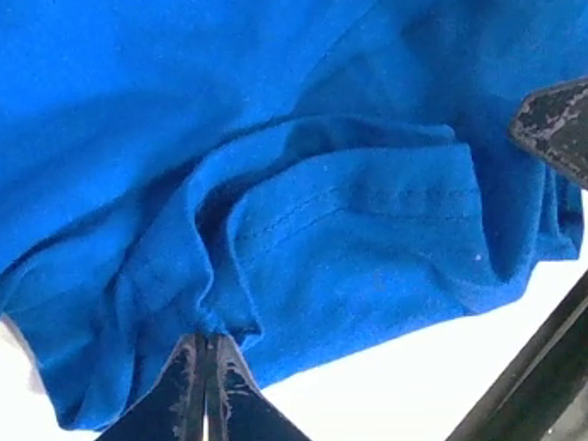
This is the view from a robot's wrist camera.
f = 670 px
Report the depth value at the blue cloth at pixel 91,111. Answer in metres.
0.135 metres.
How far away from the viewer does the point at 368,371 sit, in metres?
0.201 metres.
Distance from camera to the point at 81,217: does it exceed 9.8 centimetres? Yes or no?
Yes.
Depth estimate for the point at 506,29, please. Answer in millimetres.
192 millimetres.
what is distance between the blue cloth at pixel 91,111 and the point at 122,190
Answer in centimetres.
1.7 centimetres.
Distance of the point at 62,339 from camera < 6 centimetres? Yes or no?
No.
